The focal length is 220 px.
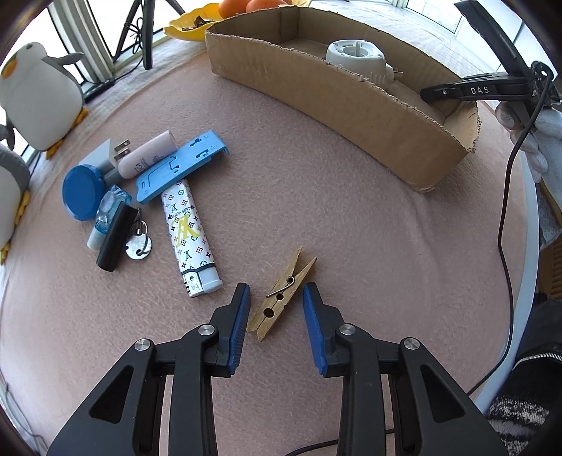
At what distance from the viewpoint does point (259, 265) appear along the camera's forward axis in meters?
0.132

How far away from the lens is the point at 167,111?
178 millimetres

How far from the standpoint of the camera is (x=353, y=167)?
0.503ft

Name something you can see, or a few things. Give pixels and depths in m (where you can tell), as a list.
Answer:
- tripod (145, 31)
- key ring (114, 239)
- white plug (110, 150): 0.139 m
- pink tube (145, 158): 0.142 m
- blue round lid (82, 193)
- patterned lighter (187, 236): 0.126 m

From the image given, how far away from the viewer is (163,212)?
143 mm

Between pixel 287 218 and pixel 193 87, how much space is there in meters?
0.191

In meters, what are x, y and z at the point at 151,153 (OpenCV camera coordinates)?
(-0.099, -0.064, 0.143)

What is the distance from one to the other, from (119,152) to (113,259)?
105mm

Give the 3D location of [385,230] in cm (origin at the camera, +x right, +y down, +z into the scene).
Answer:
(7.6, -0.2, 13.8)

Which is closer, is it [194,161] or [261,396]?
[261,396]

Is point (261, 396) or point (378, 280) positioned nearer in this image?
point (261, 396)

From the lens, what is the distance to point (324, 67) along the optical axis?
0.347 feet

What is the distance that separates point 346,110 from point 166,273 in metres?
0.168

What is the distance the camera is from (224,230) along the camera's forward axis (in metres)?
0.138

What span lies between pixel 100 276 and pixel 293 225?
156mm

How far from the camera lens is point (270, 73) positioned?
142 mm

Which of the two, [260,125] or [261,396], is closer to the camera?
[261,396]

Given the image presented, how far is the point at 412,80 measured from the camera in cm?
17.7
